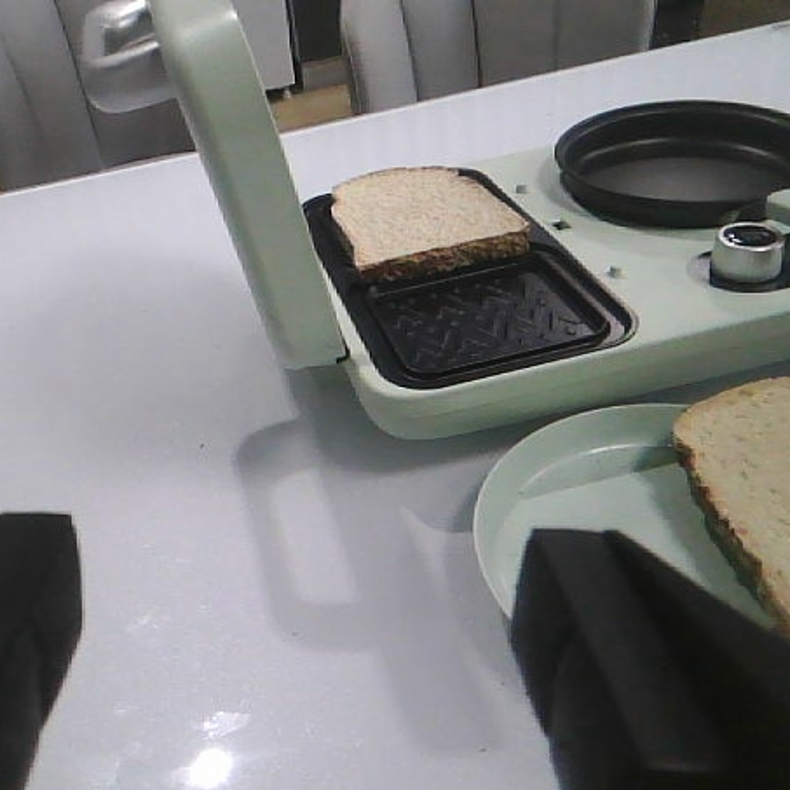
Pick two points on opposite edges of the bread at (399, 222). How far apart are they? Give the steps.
True size ~ 10.4 cm
Edges: (342, 232), (505, 205)
Apparent size = sqrt((505 - 342)**2 + (232 - 205)**2) = 165 px
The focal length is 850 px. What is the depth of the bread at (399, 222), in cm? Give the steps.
Distance = focal length * true size / apparent size = 850 * 10.4 / 165 = 53.6 cm
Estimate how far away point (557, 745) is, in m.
0.093
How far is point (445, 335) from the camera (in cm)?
46.2
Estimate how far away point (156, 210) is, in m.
0.789
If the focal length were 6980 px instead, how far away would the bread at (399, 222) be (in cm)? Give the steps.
Distance = focal length * true size / apparent size = 6980 * 10.4 / 165 = 440.0 cm
